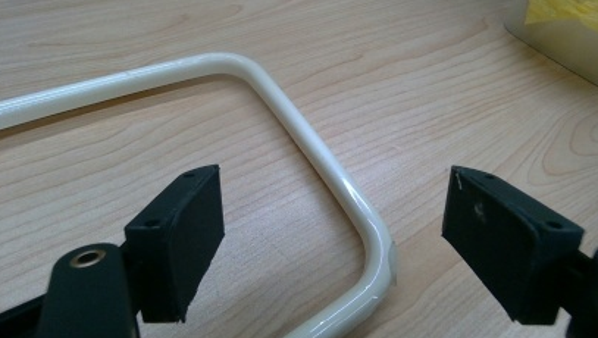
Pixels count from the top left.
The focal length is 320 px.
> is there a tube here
yes
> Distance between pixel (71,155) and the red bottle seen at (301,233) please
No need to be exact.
not in view
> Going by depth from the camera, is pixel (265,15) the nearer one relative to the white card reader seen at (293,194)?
no white card reader visible
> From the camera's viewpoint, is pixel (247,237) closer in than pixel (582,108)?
yes
